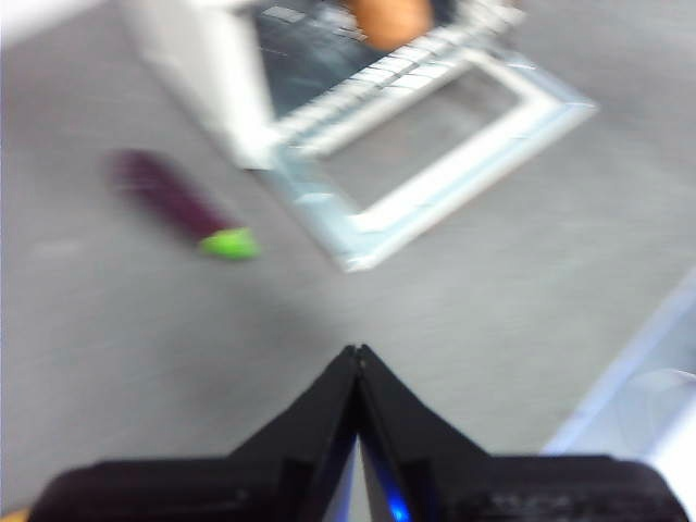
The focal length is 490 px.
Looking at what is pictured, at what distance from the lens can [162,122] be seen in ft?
1.741

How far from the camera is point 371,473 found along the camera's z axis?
0.104 m

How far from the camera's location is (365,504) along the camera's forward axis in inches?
14.17

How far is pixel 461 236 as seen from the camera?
0.466m

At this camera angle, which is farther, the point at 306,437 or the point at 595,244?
the point at 595,244

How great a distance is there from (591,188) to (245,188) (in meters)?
0.343

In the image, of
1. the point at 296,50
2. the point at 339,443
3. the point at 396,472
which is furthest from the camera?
the point at 296,50

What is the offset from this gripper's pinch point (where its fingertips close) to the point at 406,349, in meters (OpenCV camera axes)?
(0.041, 0.044, 0.291)

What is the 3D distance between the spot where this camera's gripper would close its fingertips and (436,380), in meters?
0.295

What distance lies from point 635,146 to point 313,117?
33.5 cm

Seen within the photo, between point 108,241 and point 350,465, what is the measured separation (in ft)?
1.398

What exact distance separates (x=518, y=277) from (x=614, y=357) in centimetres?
10.1

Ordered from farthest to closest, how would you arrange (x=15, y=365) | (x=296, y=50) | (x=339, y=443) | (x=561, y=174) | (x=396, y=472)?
(x=296, y=50) → (x=561, y=174) → (x=15, y=365) → (x=339, y=443) → (x=396, y=472)

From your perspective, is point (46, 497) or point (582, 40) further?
point (582, 40)

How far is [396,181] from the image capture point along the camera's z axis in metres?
0.492

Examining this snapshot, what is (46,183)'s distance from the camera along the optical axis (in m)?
0.494

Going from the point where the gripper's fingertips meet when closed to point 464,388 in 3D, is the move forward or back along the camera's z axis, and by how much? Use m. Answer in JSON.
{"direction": "forward", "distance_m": 0.276}

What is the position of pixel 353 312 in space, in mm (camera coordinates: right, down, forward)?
(-2, 44, 430)

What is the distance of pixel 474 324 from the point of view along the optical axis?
1.395 ft

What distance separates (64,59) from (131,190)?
0.221 m

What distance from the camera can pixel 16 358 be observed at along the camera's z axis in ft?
1.348

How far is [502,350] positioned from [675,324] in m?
0.155

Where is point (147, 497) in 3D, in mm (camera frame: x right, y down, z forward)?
(-22, 25, 52)

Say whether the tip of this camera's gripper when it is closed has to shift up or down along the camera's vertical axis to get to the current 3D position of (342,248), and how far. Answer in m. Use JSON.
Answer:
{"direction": "up", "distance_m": 0.041}

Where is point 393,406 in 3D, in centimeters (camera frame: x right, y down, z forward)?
(0.7, 2.8, 9.4)

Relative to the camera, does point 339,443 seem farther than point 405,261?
No

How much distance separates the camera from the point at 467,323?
1.397 ft
